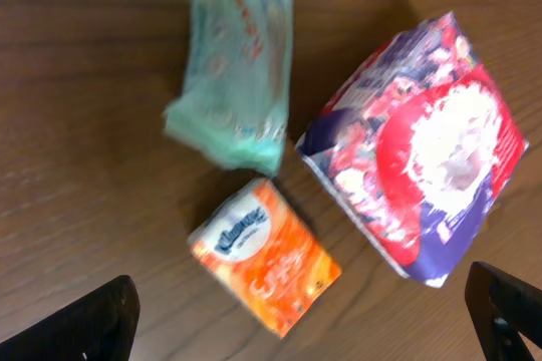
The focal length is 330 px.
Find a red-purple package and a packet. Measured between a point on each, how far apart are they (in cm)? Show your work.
Red-purple package: at (413, 145), depth: about 17.5 cm
Packet: at (254, 245), depth: about 16.7 cm
Gap in the image plane: about 9.9 cm
Depth gap = 17.5 - 16.7 = 0.8 cm
Total distance = sqrt(gap in the image plane^2 + depth gap^2) = sqrt(9.9^2 + 0.8^2) = 9.9 cm
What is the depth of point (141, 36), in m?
0.169
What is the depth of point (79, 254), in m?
0.159
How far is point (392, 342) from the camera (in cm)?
24.6
